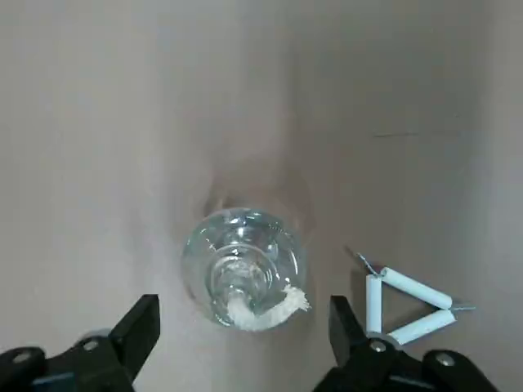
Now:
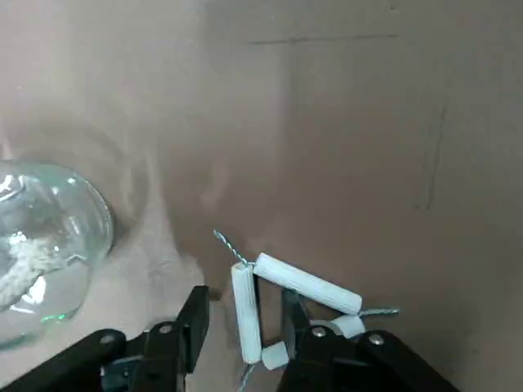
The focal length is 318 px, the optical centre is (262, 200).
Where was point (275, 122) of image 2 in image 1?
[395, 184]
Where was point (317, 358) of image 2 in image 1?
on the gripper
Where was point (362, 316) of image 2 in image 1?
[452, 311]
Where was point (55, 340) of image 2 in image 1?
[230, 339]
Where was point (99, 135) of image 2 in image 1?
[282, 194]
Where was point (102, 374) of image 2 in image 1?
on the gripper
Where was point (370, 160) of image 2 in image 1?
[454, 205]
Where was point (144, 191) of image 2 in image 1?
[308, 229]
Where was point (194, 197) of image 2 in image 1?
[341, 232]
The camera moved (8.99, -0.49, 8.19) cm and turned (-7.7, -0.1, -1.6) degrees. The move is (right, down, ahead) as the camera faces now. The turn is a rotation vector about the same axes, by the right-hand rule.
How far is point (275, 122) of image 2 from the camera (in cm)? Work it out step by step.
Match in image 1: (395, 184)
Lens distortion: small
Corrected for the turn = (395, 184) rotated by (7.7, 0.1, 1.6) degrees = (399, 144)
Parallax in x = 399 - 275 = 124 px
Pixels from centre = 399 - 262 = 137 px
Depth = (focal length · move right - pixels from centre · move ahead) / parallax = (318 · 8.99 - 137 · 8.19) / 124 = (2858.82 - 1122.03) / 124 = 1736.79 / 124 = 14.0 cm
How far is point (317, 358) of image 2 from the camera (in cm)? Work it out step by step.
Match in image 1: it moves with the camera, so can't triangulate
Estimated depth ≈ 8.9 cm
